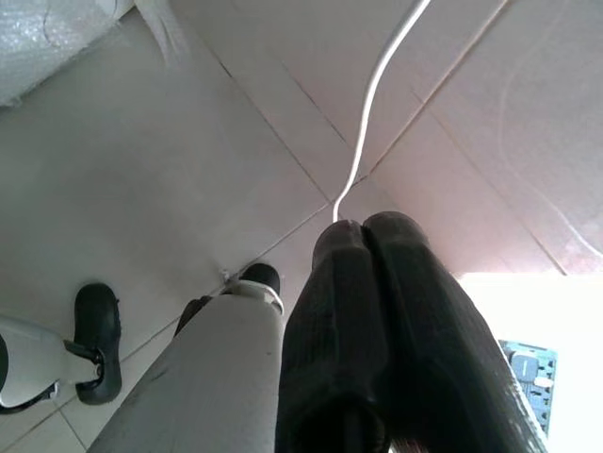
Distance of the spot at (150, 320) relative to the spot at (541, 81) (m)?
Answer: 0.613
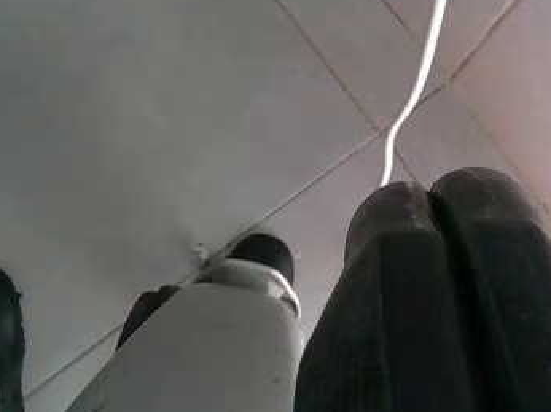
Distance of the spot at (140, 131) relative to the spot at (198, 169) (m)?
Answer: 0.070
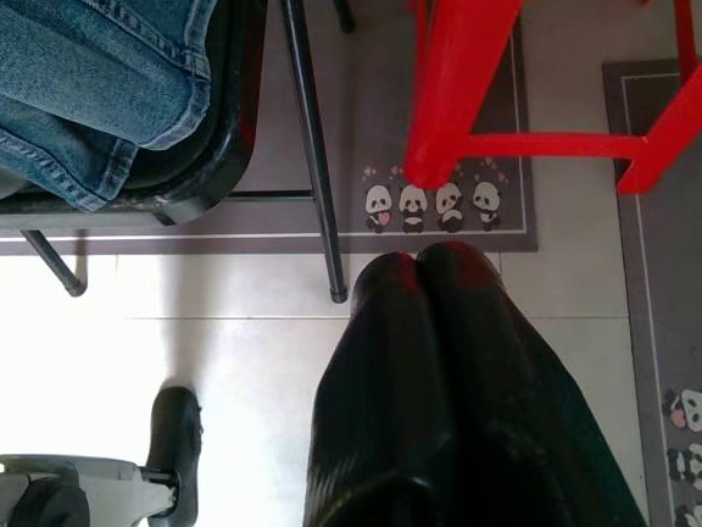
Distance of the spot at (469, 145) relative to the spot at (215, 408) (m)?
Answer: 0.474
